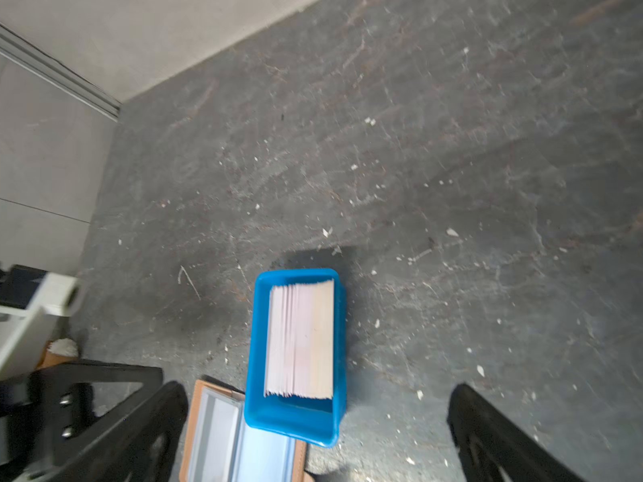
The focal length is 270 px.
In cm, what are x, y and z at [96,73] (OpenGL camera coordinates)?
(-50.2, 34.8, -60.2)

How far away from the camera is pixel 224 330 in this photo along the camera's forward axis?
1.117 feet

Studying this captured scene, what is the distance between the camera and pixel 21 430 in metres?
0.184

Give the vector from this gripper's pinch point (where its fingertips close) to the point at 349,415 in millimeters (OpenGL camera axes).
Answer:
(26, -99, -153)

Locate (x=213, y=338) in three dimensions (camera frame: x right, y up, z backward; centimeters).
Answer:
(-13.7, -11.6, -34.5)

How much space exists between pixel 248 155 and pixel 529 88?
1.089ft

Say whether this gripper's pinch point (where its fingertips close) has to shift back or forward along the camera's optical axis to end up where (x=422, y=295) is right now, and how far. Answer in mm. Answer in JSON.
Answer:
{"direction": "forward", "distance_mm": 148}

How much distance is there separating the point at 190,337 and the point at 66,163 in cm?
54.1

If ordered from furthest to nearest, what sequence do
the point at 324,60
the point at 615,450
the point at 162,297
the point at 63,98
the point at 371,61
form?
the point at 63,98
the point at 162,297
the point at 324,60
the point at 371,61
the point at 615,450

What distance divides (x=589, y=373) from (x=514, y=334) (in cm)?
4.5

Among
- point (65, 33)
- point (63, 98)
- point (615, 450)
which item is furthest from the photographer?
point (63, 98)

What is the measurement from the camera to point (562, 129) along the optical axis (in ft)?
0.731

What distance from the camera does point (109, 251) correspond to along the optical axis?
0.525 m

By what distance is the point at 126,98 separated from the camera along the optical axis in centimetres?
66.1

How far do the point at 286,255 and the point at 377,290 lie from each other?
4.60 inches

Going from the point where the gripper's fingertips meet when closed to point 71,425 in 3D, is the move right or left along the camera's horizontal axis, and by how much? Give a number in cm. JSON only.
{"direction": "left", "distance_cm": 19.1}

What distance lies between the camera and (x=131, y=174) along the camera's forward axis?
0.557m

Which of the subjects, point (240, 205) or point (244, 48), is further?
point (244, 48)

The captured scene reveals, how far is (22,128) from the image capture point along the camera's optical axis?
55.3 cm

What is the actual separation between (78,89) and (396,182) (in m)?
0.763

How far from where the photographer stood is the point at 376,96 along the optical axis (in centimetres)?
31.4

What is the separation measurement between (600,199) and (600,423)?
145mm

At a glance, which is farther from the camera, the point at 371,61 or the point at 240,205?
the point at 240,205

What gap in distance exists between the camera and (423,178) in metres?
0.267

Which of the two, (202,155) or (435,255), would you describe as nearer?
(435,255)

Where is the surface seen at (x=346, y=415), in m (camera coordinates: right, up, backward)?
(0.023, -0.151, -0.250)

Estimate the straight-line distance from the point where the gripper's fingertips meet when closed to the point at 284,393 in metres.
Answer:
0.153
